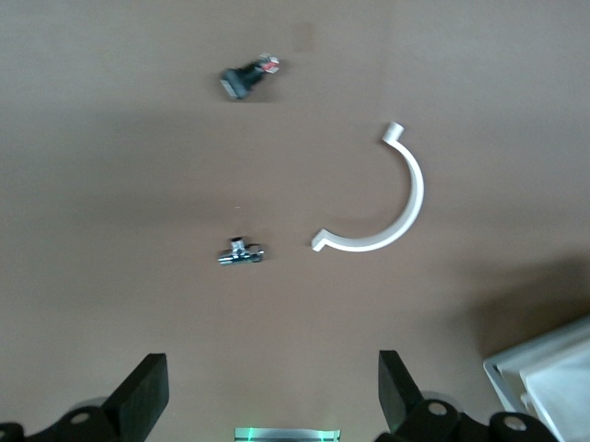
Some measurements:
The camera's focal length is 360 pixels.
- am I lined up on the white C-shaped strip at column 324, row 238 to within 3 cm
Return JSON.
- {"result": false}
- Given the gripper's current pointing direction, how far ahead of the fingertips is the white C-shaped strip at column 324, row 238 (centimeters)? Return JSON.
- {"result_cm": 32.4}
